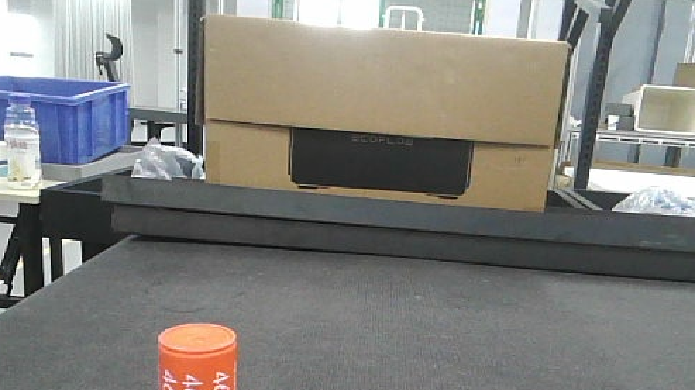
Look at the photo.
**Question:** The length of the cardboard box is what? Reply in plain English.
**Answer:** Judging from the image, the cardboard box is about 45.4 centimetres long.

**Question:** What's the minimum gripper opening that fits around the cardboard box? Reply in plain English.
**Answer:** From the image, the width of the cardboard box is estimated at 21.0 centimetres.

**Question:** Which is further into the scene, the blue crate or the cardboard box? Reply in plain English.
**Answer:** When the blue crate and the cardboard box are compared by camera distance, the farther is the blue crate.

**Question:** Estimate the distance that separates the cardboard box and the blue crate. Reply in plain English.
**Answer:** Taking depth into account, the cardboard box and the blue crate are 87.8 centimetres apart.

